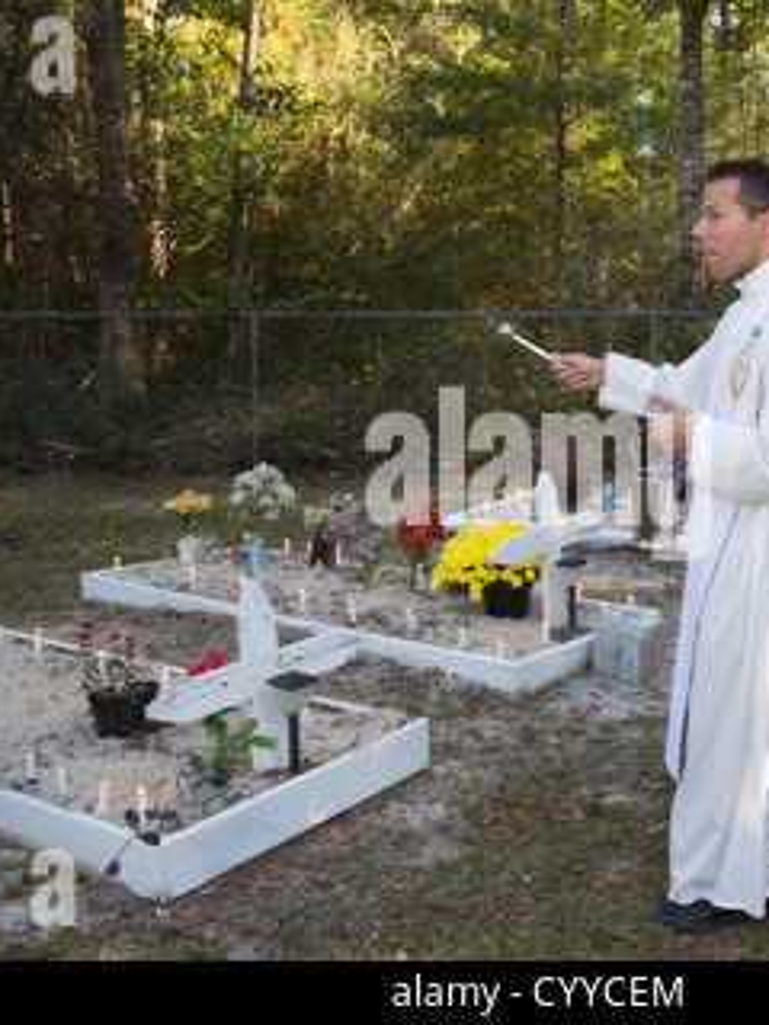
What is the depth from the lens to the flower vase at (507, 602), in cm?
731.2
